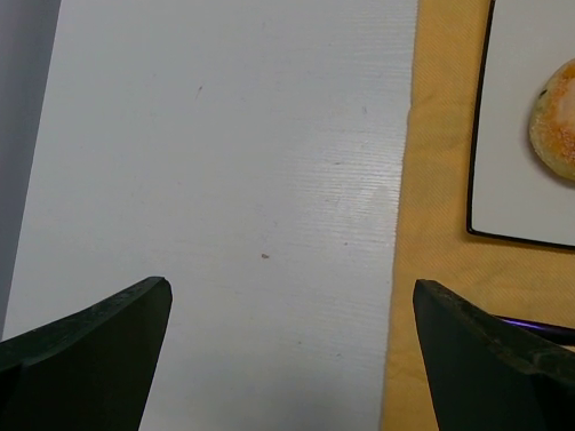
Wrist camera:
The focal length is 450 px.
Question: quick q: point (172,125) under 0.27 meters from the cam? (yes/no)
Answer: no

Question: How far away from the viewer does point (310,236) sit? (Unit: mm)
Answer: roughly 386 millimeters

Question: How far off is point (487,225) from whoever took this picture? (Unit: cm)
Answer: roughly 33.4 centimeters

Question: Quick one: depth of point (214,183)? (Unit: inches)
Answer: roughly 16.3 inches

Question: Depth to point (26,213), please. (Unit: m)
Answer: roughly 0.455 meters

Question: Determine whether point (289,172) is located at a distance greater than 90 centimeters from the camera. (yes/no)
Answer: no

